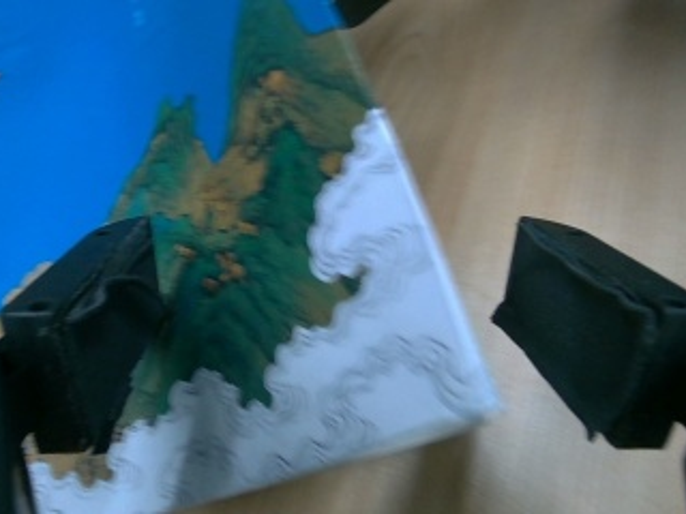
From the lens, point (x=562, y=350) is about 8.3 centimeters away.
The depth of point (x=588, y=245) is 8.4 centimeters.
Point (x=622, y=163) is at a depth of 16.3 centimeters.
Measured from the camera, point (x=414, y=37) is 19.4 centimeters away.
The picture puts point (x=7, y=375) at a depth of 6.0 centimeters.
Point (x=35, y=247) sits 11.5 centimeters from the camera.
